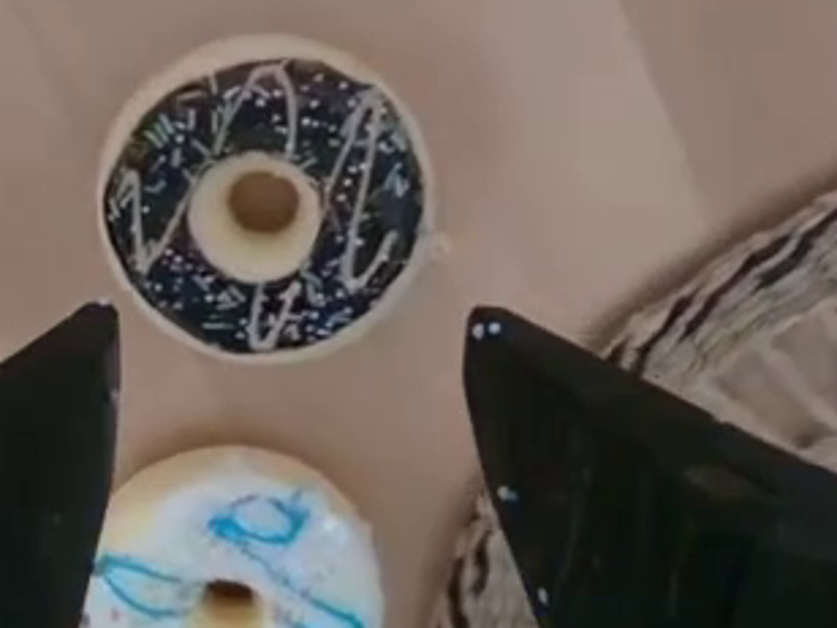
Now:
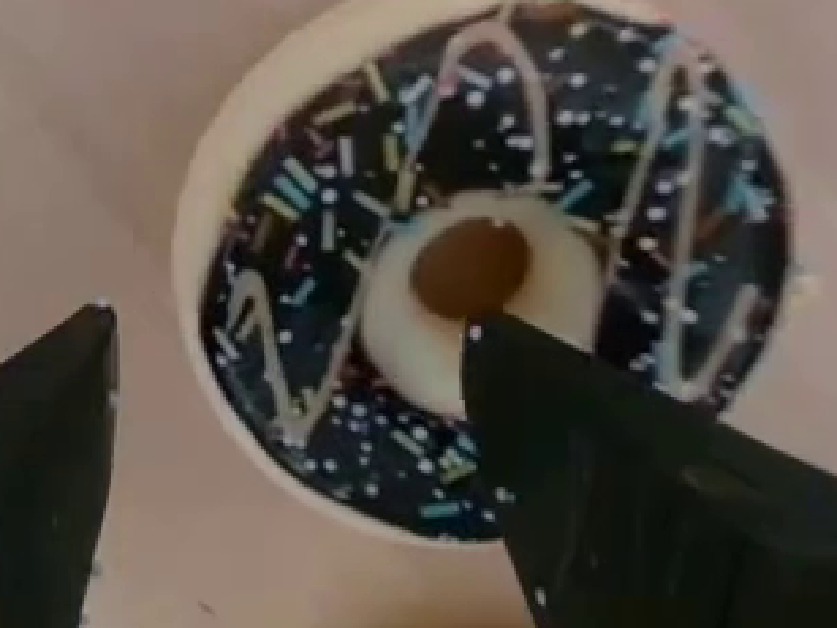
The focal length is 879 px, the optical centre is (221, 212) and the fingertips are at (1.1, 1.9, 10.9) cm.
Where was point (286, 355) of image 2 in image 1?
[144, 220]
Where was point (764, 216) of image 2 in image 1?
[402, 194]
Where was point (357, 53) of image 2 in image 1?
[210, 67]
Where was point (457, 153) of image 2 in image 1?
[248, 129]
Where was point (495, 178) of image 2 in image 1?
[268, 146]
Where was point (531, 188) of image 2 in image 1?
[285, 156]
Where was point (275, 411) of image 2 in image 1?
[134, 250]
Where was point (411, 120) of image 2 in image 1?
[227, 107]
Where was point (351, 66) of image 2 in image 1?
[204, 74]
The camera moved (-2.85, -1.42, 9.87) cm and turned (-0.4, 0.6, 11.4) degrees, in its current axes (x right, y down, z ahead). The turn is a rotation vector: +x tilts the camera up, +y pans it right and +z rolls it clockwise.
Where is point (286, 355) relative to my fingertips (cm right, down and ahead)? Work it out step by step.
In image 1: (144, 220)
Lens distortion: small
Corrected for the turn = (144, 220) rotated by (0.4, -0.6, -11.4) degrees = (137, 230)
Parallax in x = 137 - 286 = -149 px
Pixels from centre = 137 - 221 = -84 px
Depth = (focal length * move right - pixels from centre * move ahead) / parallax = (879 * (-2.85) - (-84) * 9.87) / (-149) = (-2505.15 - (-829.08)) / (-149) = -1676.07 / (-149) = 11.2 cm
Right of the camera = (x - centre x) * depth / focal length = (286 - 221) * 11.2 / 879 = 0.8 cm
Down from the camera = (y - centre y) * depth / focal length = (355 - 212) * 11.2 / 879 = 1.8 cm
Offset = (right, down, depth) - fingertips = (0.8, 1.8, 11.2) - (1.1, 1.9, 10.9) = (-0.3, -0.1, 0.3) cm
Between the fingers? yes
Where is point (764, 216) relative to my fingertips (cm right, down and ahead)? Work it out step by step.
In image 1: (402, 194)
Lens distortion: small
Corrected for the turn = (402, 194) rotated by (0.4, -0.6, -11.4) degrees = (385, 153)
Parallax in x = 385 - 764 = -379 px
Pixels from centre = 385 - 221 = 164 px
Depth = (focal length * move right - pixels from centre * move ahead) / parallax = (879 * (-2.85) - 164 * 9.87) / (-379) = (-2505.15 - 1618.68) / (-379) = -4123.83 / (-379) = 10.9 cm
Right of the camera = (x - centre x) * depth / focal length = (764 - 221) * 10.9 / 879 = 6.7 cm
Down from the camera = (y - centre y) * depth / focal length = (216 - 212) * 10.9 / 879 = 0.0 cm
Offset = (right, down, depth) - fingertips = (6.7, 0.0, 10.9) - (1.1, 1.9, 10.9) = (5.6, -1.9, 0.0) cm
Between the fingers? no
